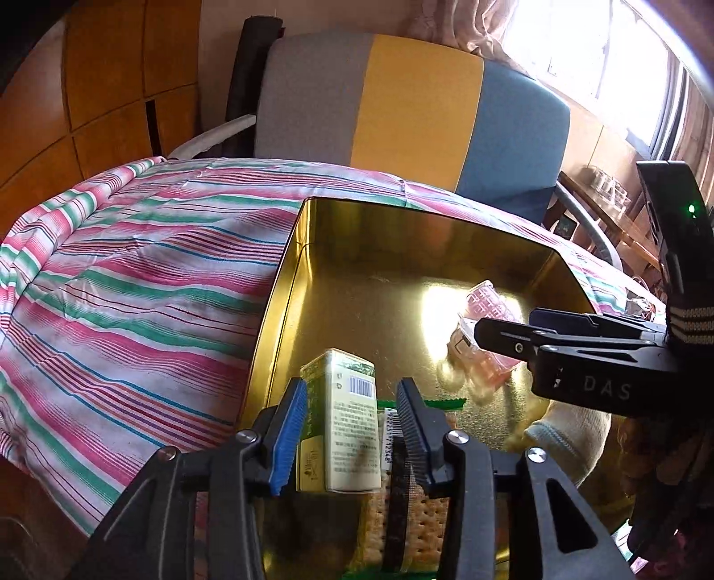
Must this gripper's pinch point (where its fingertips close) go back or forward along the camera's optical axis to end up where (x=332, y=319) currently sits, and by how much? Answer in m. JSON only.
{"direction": "forward", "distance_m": 0.072}

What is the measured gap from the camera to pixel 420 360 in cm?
19.0

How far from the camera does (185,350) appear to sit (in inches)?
6.76

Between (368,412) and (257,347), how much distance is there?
2.35 inches

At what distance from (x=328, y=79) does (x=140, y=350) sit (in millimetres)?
937

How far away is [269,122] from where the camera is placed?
2.548 feet

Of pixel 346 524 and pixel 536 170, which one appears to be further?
pixel 536 170

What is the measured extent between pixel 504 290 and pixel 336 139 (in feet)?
2.61

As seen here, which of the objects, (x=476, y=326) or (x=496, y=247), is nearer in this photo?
(x=476, y=326)

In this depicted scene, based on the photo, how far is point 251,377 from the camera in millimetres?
113

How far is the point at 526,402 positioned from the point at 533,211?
3.029 ft

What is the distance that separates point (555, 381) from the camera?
0.265ft

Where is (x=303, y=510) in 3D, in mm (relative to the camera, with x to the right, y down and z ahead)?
(-26, 107, 119)

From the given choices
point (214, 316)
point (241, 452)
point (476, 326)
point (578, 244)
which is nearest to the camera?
point (241, 452)

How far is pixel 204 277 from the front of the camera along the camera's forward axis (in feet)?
0.71

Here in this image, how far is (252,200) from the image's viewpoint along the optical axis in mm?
307

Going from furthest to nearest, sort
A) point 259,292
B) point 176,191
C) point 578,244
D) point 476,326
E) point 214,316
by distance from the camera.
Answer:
point 578,244
point 176,191
point 259,292
point 214,316
point 476,326

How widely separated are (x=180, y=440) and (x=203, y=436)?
16mm

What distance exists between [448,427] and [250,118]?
1.06 metres

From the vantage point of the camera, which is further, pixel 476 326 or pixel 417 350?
pixel 417 350

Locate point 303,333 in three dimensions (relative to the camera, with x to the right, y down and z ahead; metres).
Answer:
(-0.034, 0.015, 0.191)

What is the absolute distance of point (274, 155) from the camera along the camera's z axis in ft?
2.80

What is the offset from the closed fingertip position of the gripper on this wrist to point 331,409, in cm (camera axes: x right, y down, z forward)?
(-0.8, 0.6, -2.0)

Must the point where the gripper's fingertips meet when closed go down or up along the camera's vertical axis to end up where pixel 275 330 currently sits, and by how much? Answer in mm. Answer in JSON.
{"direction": "up", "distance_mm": 23}

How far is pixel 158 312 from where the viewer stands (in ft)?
0.62

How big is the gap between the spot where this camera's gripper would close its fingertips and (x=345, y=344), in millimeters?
61

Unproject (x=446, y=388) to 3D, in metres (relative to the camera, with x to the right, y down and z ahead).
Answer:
(0.065, 0.053, 0.177)
